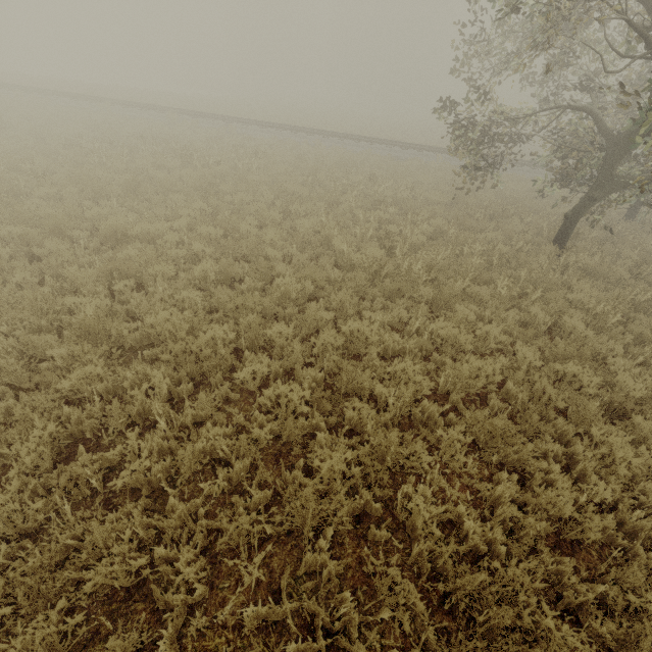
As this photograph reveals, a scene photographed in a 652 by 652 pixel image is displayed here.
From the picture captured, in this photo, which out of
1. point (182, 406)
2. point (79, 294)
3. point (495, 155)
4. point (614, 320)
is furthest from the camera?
point (495, 155)

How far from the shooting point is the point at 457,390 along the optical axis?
545cm

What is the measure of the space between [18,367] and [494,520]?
642cm

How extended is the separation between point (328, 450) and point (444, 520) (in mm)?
1541

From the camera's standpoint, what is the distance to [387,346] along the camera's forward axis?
604cm

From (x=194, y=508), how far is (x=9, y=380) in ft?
11.6

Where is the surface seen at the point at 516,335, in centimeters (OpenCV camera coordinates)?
(404, 20, 692)

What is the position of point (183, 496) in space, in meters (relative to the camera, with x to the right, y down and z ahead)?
(-1.66, 1.99, 3.80)

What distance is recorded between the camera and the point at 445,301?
7184 mm

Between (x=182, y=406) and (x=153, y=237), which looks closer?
(x=182, y=406)

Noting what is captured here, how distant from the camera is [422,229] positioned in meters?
10.4

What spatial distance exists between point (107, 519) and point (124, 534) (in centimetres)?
24

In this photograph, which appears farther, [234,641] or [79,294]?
[79,294]

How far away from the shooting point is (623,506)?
3.86 meters

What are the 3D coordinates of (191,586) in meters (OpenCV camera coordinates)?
(-1.29, 2.48, 3.11)

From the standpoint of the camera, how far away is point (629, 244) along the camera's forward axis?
1105 cm

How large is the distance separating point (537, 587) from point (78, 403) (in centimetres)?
590

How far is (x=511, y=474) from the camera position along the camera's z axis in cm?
430

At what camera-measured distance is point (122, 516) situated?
322 centimetres

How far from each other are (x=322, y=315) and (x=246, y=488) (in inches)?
130

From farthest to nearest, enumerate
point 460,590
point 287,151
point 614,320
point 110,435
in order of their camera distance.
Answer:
point 287,151
point 614,320
point 110,435
point 460,590

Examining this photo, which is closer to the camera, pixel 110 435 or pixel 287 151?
pixel 110 435
